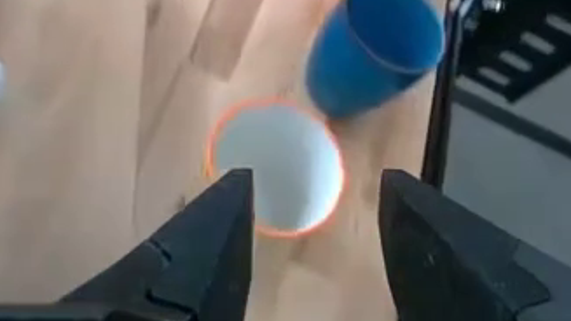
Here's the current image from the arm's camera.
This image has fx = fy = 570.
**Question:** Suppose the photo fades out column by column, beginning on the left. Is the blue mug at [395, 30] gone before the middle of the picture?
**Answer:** no

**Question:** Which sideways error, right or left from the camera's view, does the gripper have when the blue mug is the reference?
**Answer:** left

